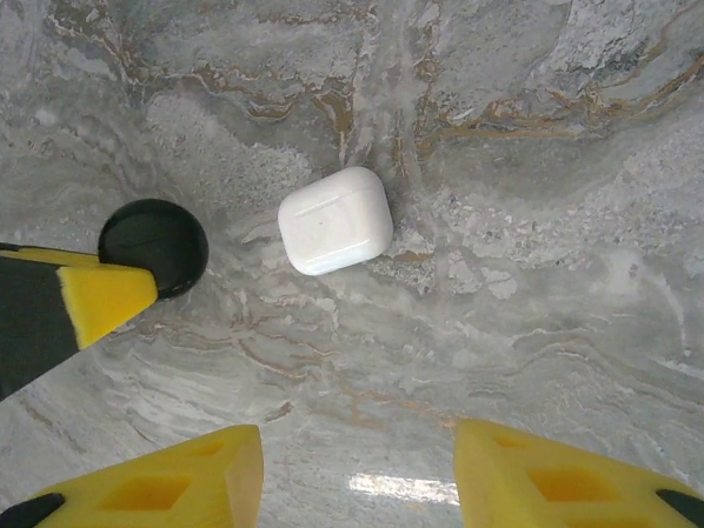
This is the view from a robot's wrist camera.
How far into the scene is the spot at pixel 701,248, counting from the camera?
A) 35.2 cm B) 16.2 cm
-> B) 16.2 cm
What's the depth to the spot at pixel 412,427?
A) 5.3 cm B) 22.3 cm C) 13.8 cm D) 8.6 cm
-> B) 22.3 cm
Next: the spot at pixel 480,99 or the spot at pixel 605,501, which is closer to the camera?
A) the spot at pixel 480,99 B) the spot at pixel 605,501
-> B) the spot at pixel 605,501
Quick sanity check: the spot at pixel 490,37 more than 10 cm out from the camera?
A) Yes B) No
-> A) Yes
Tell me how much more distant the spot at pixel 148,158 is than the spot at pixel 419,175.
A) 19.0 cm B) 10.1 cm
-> B) 10.1 cm
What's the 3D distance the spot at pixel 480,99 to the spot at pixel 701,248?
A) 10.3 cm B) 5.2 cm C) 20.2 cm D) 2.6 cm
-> A) 10.3 cm
